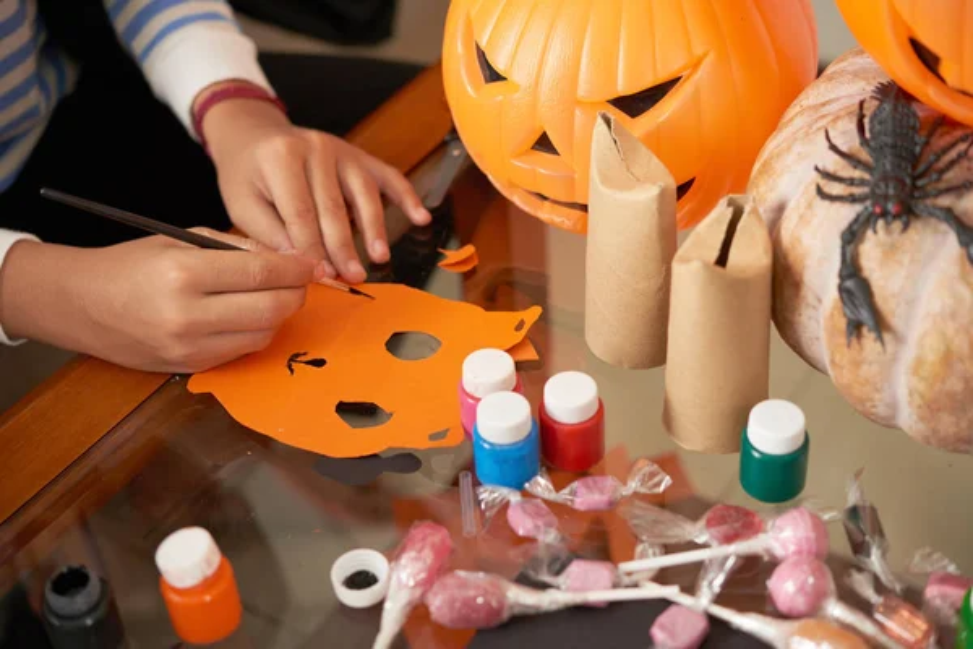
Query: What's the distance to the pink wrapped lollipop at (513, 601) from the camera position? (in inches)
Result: Approximately 25.2 inches.
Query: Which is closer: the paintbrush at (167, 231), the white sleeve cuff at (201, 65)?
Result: The closer one is the paintbrush.
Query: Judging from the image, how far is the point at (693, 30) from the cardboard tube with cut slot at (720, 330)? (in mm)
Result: Best guess: 156 millimetres.
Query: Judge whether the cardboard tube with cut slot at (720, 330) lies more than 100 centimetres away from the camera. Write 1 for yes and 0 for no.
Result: 0
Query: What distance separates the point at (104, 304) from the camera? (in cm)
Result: It's about 75.5 centimetres away.
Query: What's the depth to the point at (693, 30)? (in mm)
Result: Roughly 731 millimetres.
